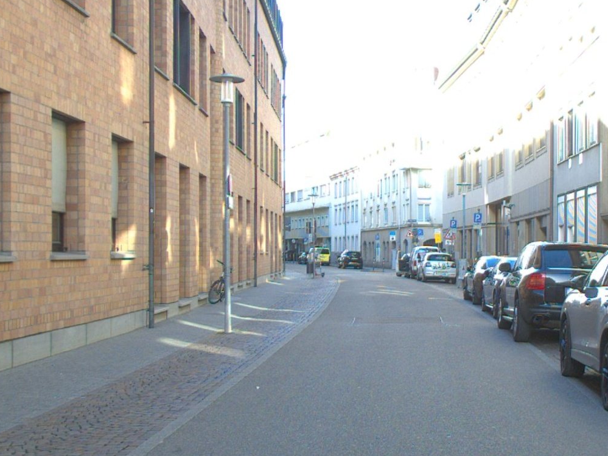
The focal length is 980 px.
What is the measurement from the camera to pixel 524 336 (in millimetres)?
16651

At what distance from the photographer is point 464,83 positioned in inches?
2364

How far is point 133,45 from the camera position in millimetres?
19327

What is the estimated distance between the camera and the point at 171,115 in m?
22.7

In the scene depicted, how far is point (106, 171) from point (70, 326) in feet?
9.94

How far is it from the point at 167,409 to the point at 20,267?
180 inches

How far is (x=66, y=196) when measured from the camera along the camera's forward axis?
16296 millimetres

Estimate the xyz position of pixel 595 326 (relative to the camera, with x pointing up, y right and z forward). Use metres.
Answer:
(-1.06, 3.28, 10.80)

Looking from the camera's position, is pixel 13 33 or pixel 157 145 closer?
pixel 13 33

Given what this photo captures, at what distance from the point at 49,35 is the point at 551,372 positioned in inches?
334

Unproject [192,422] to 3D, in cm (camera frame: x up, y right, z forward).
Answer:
(-168, -100, 895)

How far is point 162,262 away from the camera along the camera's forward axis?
22.3 metres

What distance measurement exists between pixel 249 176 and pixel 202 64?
13.2 meters

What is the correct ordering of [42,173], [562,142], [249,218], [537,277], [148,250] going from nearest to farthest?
[42,173], [537,277], [148,250], [562,142], [249,218]

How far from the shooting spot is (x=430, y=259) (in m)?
49.7

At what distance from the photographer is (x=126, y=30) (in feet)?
63.7

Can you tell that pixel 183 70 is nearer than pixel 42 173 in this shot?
No

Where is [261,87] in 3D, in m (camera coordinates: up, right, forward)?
(6.19, -1.95, 46.24)

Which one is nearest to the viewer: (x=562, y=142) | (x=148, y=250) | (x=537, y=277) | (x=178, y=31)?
(x=537, y=277)

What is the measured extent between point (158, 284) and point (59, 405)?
11791mm

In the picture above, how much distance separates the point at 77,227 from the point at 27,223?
2.53m

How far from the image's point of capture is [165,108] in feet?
72.0

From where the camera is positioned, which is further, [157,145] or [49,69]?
[157,145]
